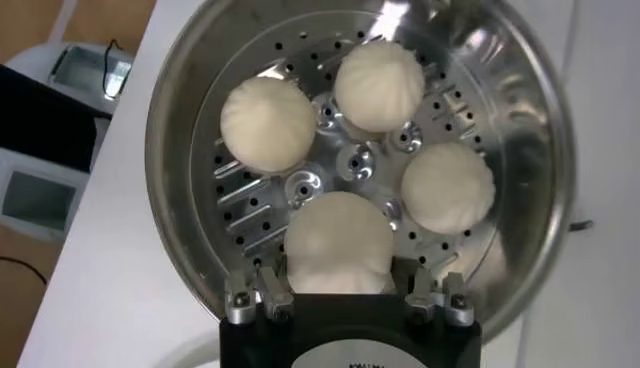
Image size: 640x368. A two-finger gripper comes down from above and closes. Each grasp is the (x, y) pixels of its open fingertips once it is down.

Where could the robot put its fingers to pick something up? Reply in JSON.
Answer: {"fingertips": [[333, 60], [420, 119]]}

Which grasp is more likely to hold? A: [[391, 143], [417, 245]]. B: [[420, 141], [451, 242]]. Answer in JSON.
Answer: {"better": "B", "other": "slips"}

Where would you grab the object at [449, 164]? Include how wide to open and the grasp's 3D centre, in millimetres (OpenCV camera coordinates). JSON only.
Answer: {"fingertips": [[428, 139], [456, 240]], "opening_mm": 90, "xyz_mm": [102, 1, 284]}

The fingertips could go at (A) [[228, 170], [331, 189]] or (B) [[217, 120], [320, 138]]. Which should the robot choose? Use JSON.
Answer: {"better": "B", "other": "slips"}

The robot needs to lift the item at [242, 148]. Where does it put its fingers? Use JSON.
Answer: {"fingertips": [[213, 138], [324, 120]]}

